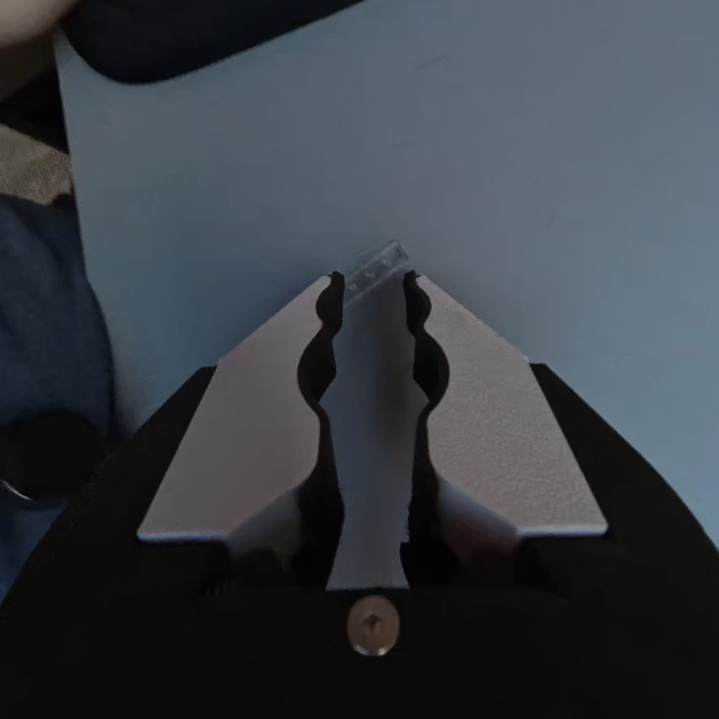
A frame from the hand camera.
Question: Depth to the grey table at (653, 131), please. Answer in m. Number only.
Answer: 0.128

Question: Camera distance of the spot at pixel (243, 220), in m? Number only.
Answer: 0.179

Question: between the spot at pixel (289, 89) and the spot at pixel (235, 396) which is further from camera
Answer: spot at pixel (289, 89)

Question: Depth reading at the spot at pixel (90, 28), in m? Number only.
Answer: 0.175

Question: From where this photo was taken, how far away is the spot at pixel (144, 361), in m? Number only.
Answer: 0.200

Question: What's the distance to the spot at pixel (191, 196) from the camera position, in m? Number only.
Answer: 0.187

